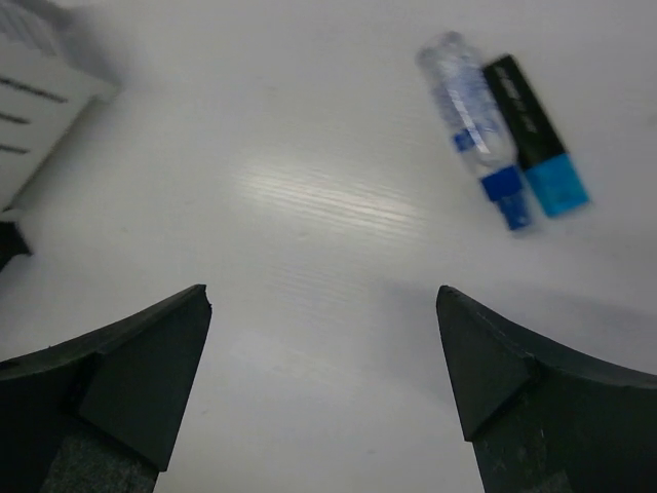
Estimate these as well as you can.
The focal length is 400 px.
[request] Let me check the distance from the point at x=183, y=288 to the point at x=54, y=326. I need it in inches.
[reply] 6.4 inches
[request] How far back from the lens is the point at x=54, y=326 (inches)?
[reply] 15.5 inches
[request] What's the distance to the point at x=211, y=245 from the camera position (inches)?
[reply] 13.1 inches
[request] closest to cam between the point at x=183, y=288 and the point at x=595, y=407?
[reply] the point at x=595, y=407
[request] What distance is the point at x=449, y=242 from the camera at (inches)?
[reply] 10.7 inches
[request] How far is the point at x=449, y=242 from the point at x=595, y=407 (inches)?
[reply] 8.7 inches
[request] Estimate the camera's range to the point at x=456, y=231. I need it in inches.
[reply] 10.7 inches
[request] What's the camera depth reading for the point at x=391, y=174 (inches)?
[reply] 11.2 inches
